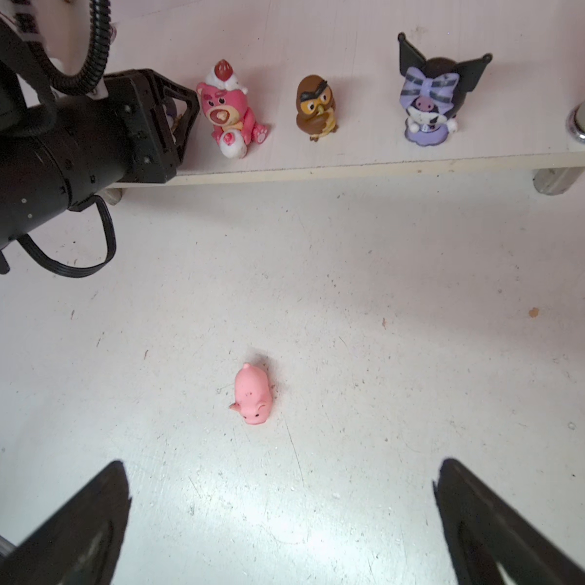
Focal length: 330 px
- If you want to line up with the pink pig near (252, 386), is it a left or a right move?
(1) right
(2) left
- (2) left
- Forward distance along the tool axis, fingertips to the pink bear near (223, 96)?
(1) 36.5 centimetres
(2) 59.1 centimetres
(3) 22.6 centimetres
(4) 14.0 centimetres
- (3) 22.6 centimetres
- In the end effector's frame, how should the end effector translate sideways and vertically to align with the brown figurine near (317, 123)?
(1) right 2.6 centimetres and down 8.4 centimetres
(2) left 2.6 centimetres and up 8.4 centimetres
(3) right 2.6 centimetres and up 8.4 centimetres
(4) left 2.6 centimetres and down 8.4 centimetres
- (3) right 2.6 centimetres and up 8.4 centimetres
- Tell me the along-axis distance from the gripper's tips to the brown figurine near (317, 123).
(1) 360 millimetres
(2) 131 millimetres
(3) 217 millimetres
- (3) 217 millimetres
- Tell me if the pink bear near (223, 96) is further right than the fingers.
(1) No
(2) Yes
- (1) No
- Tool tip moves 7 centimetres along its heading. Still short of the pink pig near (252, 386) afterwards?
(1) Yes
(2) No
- (1) Yes
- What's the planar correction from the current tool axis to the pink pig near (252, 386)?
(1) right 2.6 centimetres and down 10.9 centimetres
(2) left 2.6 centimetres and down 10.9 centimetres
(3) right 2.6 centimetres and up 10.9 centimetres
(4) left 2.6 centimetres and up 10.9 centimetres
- (2) left 2.6 centimetres and down 10.9 centimetres
